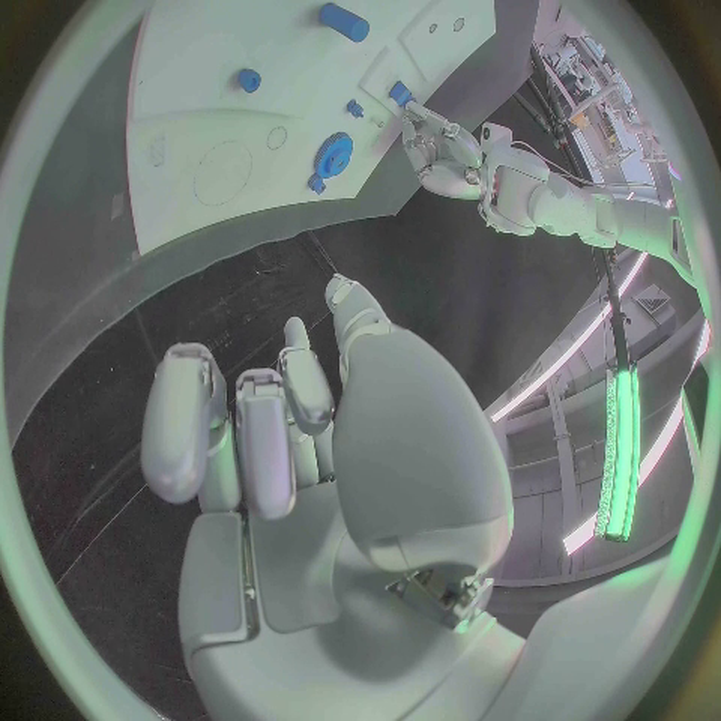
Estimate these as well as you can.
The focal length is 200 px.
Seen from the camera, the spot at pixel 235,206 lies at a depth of 7 inches.
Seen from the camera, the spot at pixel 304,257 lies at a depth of 36 inches.
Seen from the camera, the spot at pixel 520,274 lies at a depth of 32 inches.
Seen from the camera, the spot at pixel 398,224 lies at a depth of 34 inches.
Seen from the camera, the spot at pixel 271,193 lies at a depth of 9 inches.
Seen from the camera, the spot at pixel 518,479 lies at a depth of 81 inches.
